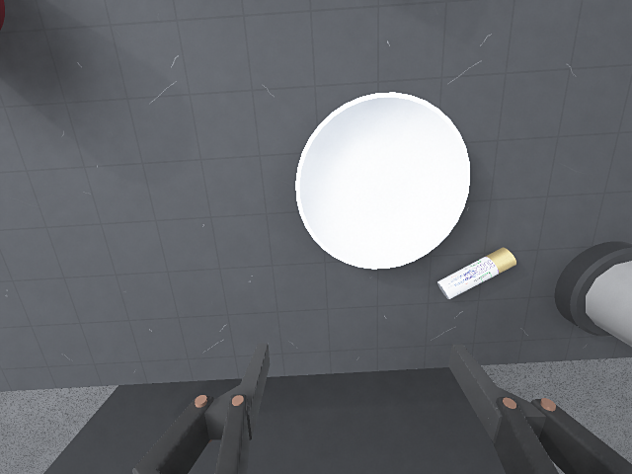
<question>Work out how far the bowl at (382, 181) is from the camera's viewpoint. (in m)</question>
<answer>0.232 m.</answer>
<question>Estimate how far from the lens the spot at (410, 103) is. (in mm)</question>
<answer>194 mm.</answer>
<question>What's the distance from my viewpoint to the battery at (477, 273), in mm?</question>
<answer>243 mm.</answer>
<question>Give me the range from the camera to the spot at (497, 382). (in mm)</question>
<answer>1051 mm.</answer>
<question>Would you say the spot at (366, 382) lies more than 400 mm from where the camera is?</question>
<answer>Yes.</answer>
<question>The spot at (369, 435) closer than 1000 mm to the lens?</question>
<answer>Yes.</answer>
